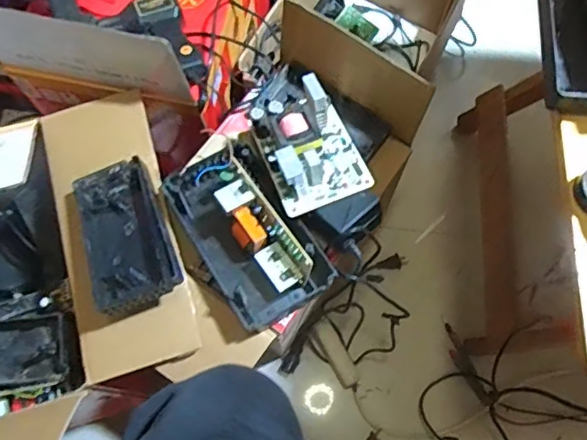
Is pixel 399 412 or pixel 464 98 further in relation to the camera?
pixel 464 98

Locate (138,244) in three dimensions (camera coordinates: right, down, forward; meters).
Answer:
(-0.183, 0.030, 0.649)

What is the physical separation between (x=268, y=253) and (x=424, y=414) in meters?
0.441

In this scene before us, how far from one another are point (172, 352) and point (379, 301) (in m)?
0.422

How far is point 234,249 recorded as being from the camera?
67.4 centimetres

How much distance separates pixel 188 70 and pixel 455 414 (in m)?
0.677

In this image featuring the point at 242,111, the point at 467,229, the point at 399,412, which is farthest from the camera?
the point at 467,229

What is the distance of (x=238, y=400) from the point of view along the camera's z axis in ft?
1.331

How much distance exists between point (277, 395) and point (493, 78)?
91.1 centimetres

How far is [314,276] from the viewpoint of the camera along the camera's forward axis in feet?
2.201

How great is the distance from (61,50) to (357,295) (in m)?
0.586

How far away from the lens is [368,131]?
2.409 ft

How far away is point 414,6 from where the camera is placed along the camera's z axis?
3.536 ft

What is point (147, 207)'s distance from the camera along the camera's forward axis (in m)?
0.647

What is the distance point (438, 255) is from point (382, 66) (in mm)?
422

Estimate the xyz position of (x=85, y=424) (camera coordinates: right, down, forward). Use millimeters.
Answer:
(-331, 329, 860)

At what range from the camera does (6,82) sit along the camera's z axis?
0.994 metres

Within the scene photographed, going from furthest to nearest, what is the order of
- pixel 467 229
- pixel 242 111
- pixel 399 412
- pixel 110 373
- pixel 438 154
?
pixel 438 154
pixel 467 229
pixel 399 412
pixel 242 111
pixel 110 373

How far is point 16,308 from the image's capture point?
2.624 ft

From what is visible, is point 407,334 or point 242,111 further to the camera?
point 407,334

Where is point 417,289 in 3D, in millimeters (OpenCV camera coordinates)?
(226, 126, 940)

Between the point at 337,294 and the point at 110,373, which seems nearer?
the point at 110,373

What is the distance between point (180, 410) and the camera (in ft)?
1.348
